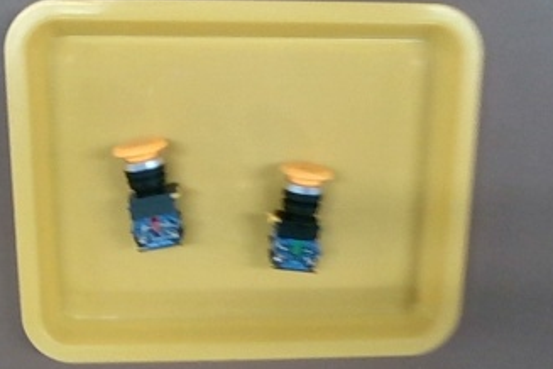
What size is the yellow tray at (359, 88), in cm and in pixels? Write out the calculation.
Real size: about 33.2 cm
Opposite edges: (14, 181), (470, 181)
Size in the image = 470 - 14 = 456 px
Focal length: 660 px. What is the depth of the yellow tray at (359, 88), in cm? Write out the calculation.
Distance = focal length * real size / size in the image = 660 * 33.2 / 456 = 48.1 cm
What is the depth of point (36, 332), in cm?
48.5
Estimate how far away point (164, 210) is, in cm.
47.5
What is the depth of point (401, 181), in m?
0.51
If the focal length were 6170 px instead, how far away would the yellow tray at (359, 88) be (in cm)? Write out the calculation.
Distance = focal length * real size / size in the image = 6170 * 33.2 / 456 = 449.2 cm
